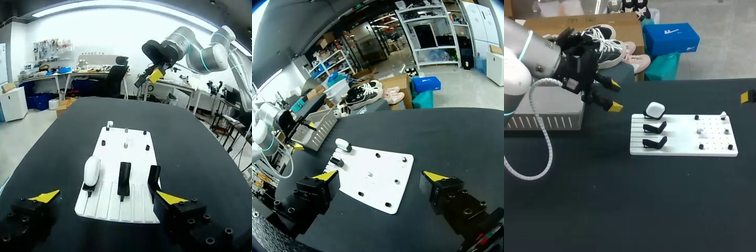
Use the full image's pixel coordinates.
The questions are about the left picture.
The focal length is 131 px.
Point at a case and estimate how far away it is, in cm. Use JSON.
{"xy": [91, 172], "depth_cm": 21.6}
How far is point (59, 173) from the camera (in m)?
0.276
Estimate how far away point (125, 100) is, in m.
0.714
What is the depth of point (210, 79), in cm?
232.0
